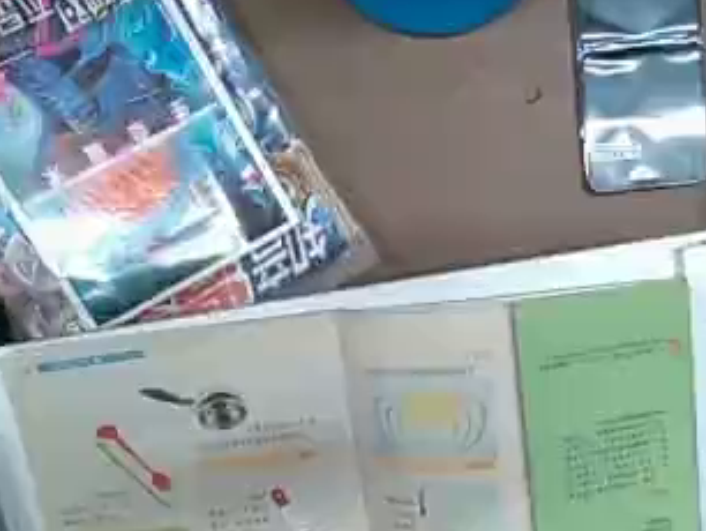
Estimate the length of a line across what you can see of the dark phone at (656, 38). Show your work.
Physical size ~ 7.7 cm
Opposite edges: (572, 44), (703, 35)
Size in the image = sqrt((703 - 572)**2 + (44 - 35)**2) = 131 px
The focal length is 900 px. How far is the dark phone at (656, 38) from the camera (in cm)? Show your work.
Depth = focal length * physical size / size in the image = 900 * 7.7 / 131 = 52.9 cm
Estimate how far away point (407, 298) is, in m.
0.442
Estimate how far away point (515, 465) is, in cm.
41.3
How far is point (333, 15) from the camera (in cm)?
52.5
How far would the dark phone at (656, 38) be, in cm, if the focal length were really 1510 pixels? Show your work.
Depth = focal length * physical size / size in the image = 1510 * 7.7 / 131 = 88.8 cm
